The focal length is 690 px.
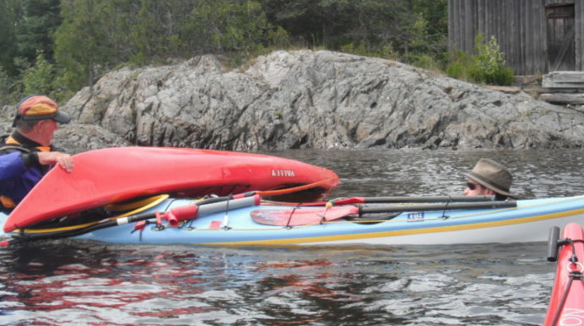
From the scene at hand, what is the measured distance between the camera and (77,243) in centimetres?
627

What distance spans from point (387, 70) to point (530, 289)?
487 inches

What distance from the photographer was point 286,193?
28.6 ft

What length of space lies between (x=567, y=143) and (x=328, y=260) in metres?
9.74

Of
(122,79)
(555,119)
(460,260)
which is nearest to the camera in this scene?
(460,260)

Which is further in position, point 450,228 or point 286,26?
point 286,26

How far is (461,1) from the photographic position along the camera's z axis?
58.0 feet

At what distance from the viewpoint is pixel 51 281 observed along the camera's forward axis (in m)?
5.04

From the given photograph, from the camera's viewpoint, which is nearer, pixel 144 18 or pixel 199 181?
pixel 199 181

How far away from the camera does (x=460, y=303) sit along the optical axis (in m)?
4.17

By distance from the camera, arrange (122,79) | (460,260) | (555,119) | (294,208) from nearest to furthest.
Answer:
(460,260) → (294,208) → (555,119) → (122,79)

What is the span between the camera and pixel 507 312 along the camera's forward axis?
397 cm

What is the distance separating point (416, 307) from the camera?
413cm

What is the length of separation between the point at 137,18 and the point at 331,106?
6.78 m

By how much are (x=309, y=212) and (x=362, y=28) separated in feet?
52.5

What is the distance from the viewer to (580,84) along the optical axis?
15448 mm

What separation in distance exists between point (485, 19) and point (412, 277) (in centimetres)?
1385

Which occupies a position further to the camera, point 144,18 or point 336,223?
point 144,18

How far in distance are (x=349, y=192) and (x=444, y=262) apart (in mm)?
3757

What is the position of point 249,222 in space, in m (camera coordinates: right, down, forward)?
(-0.36, 0.51, 5.95)

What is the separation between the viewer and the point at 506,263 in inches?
196

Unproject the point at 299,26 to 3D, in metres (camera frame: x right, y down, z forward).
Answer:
(0.24, -4.35, 21.77)

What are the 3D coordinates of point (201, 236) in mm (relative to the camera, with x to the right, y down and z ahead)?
(-778, 630, 5900)
